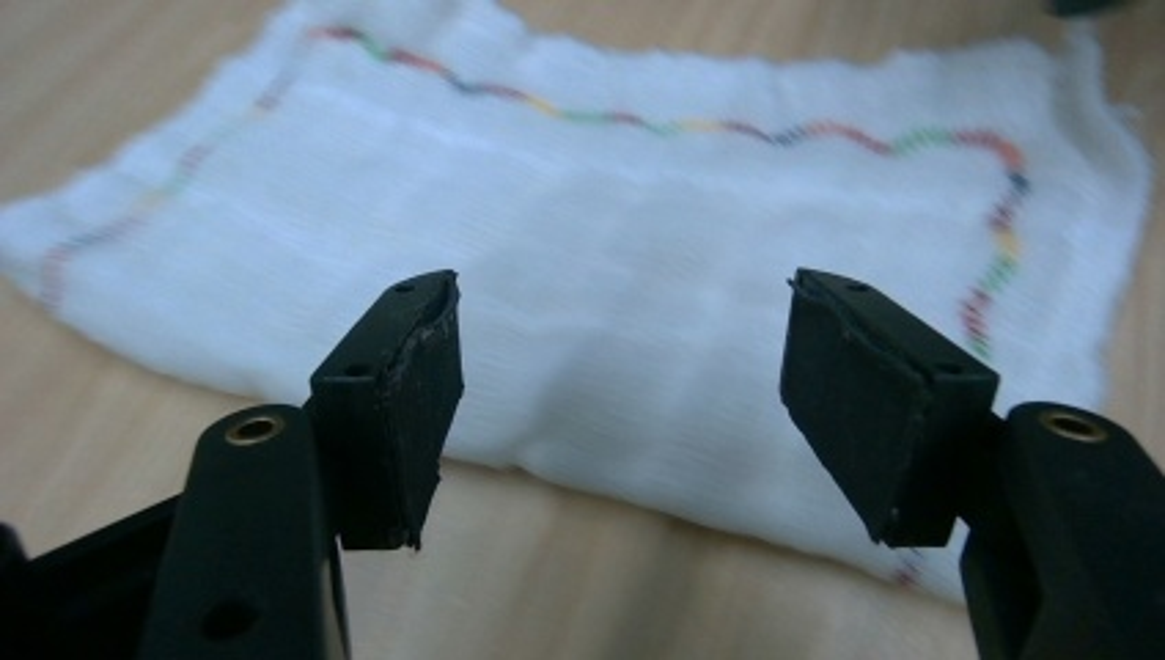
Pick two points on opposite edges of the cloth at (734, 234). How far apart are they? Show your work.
True size ≈ 28.9 cm
Opposite edges: (206, 85), (1103, 338)
Size in pixels = √((1103 − 206)² + (338 − 85)²) = 932 px
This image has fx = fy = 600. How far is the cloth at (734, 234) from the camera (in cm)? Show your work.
Distance = focal length × true size / size in pixels = 600 × 28.9 / 932 = 18.6 cm
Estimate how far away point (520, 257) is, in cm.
16.8
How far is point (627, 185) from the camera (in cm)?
17.7
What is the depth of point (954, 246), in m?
0.158
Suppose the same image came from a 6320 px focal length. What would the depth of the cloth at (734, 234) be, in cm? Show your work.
Distance = focal length × true size / size in pixels = 6320 × 28.9 / 932 = 196.0 cm
